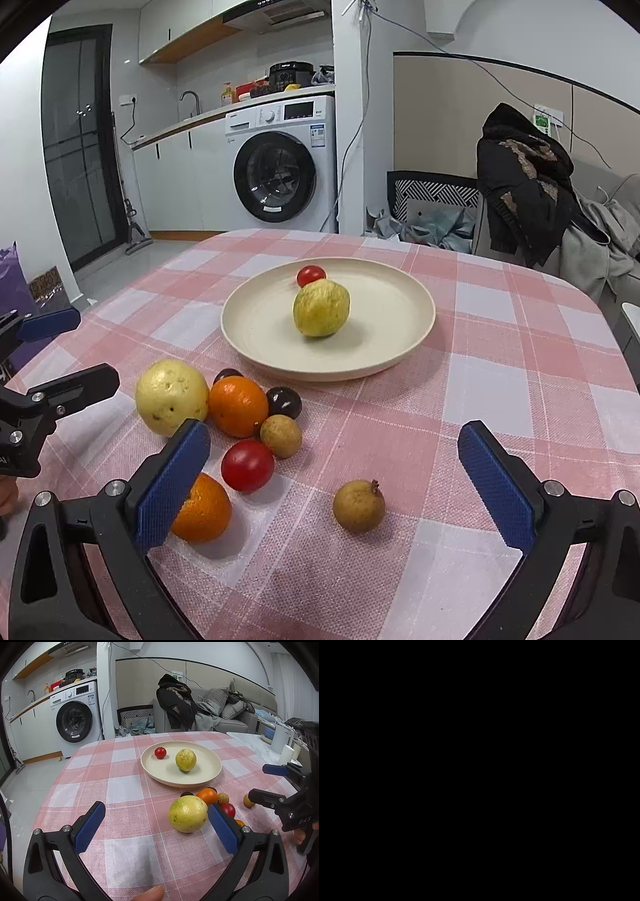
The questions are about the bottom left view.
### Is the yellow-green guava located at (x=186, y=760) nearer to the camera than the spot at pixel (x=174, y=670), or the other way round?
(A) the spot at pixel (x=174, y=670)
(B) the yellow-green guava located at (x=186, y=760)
(B) the yellow-green guava located at (x=186, y=760)

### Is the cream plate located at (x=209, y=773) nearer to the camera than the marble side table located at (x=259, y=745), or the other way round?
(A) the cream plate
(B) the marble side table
(A) the cream plate

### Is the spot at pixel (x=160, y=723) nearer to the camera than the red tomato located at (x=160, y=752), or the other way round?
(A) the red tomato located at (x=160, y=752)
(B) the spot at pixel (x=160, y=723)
(A) the red tomato located at (x=160, y=752)

